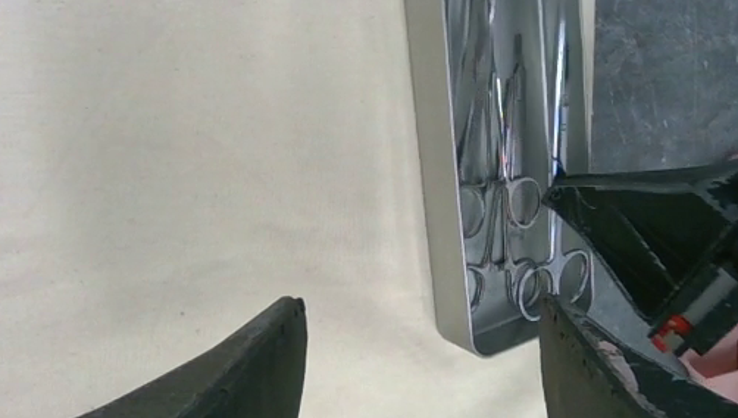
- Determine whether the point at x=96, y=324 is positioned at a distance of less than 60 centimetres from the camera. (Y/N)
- Y
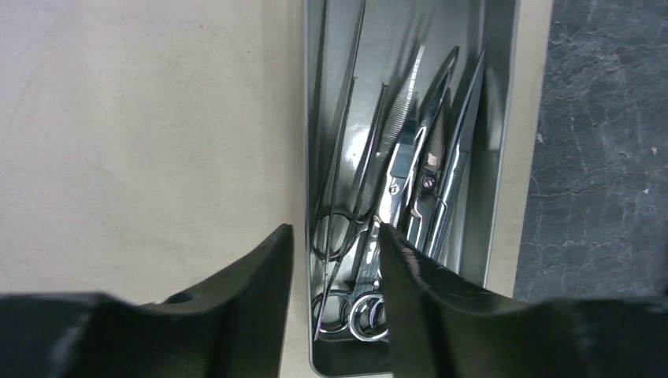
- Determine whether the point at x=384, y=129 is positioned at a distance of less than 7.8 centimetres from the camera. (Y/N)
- N
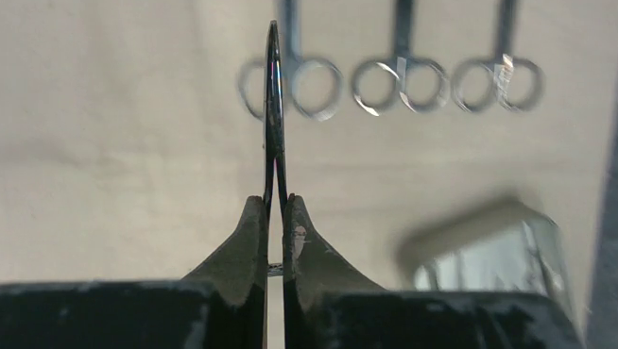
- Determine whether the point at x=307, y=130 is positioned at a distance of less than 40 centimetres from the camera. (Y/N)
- Y
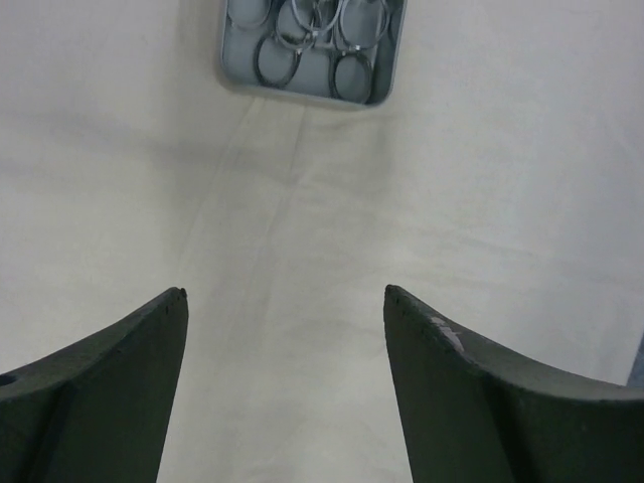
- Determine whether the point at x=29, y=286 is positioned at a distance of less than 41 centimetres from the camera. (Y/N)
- Y
